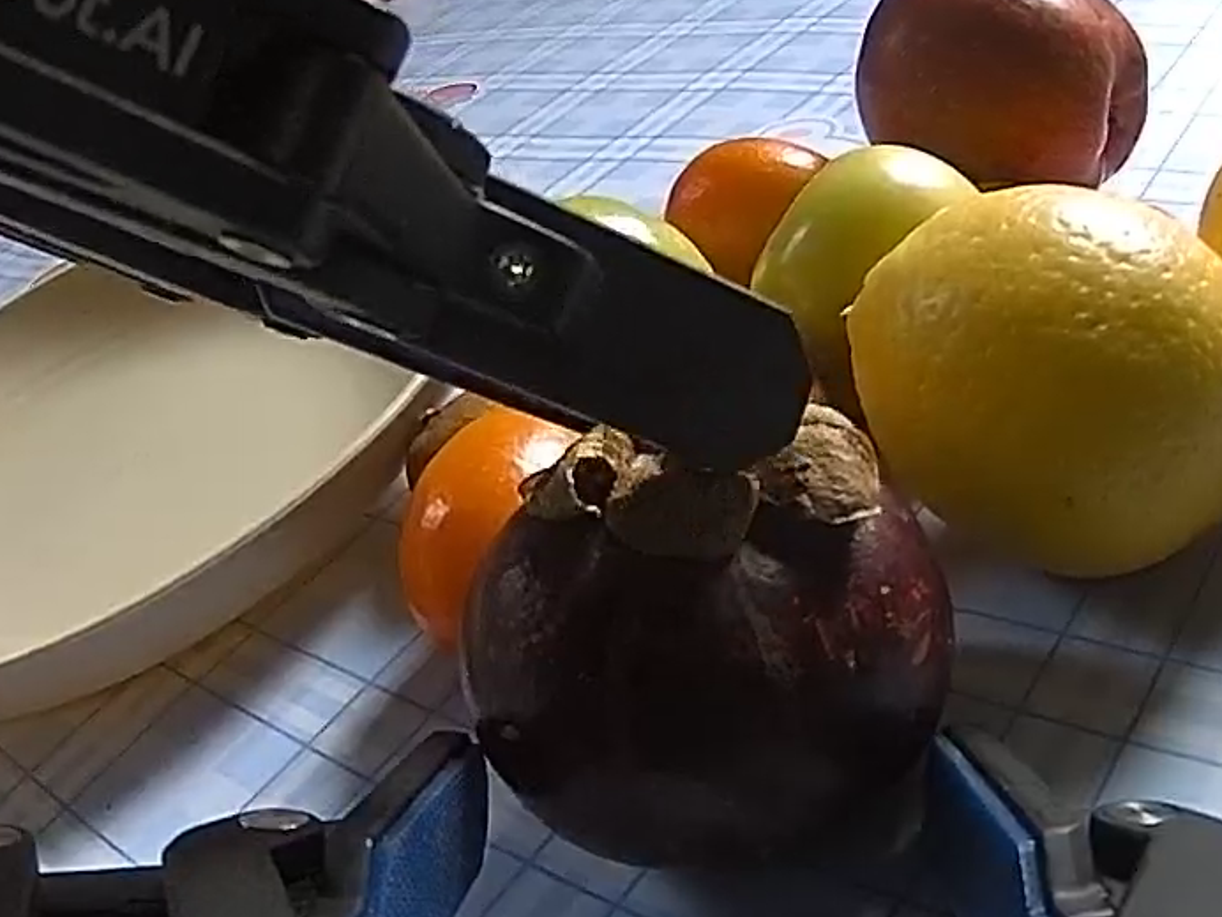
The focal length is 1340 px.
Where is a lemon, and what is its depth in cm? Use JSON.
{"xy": [1058, 356], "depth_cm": 16.7}
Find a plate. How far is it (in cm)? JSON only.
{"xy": [106, 467], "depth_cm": 29.3}
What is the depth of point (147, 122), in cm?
8.1
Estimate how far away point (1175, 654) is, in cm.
18.8
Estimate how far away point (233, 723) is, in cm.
21.3
